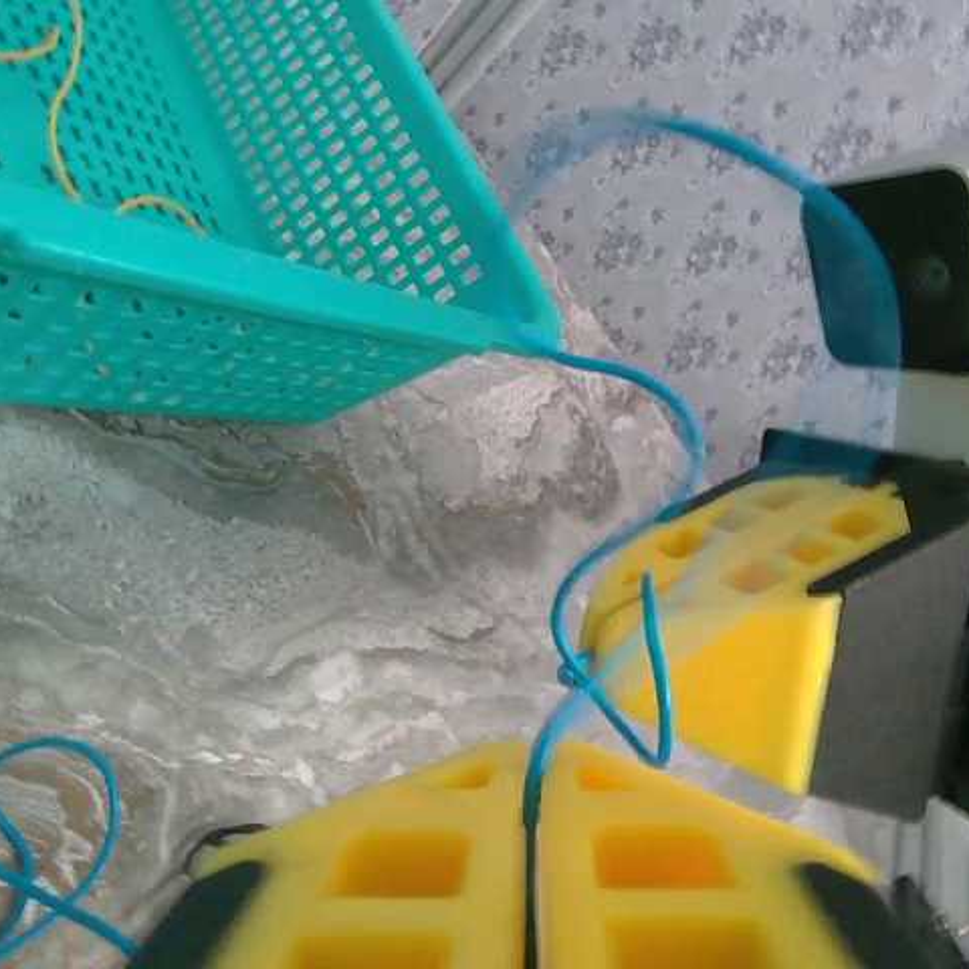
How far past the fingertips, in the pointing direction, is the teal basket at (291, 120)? About 333 millimeters.
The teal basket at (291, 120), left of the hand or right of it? Left.
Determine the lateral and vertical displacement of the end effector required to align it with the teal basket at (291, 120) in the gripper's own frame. Left by 111 millimeters and up by 67 millimeters.
